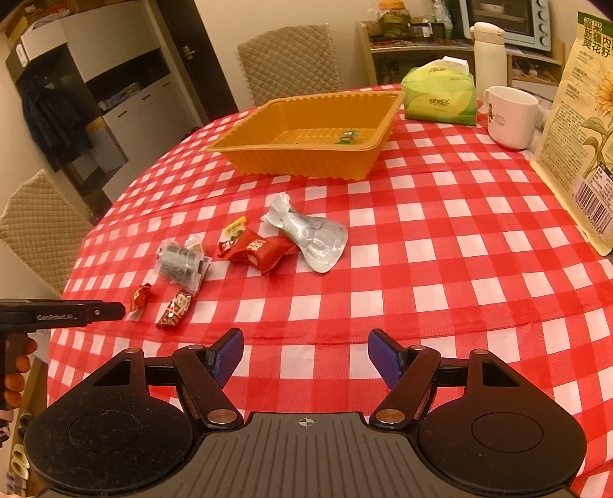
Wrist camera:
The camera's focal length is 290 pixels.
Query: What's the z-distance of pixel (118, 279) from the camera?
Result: about 0.367 m
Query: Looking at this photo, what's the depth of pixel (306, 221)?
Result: about 0.295 m
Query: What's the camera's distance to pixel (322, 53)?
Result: about 0.991 m
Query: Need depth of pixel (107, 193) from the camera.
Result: about 1.824 m
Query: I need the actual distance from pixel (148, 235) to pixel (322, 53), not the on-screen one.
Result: about 1.089 m
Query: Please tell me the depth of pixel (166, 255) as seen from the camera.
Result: about 0.320 m
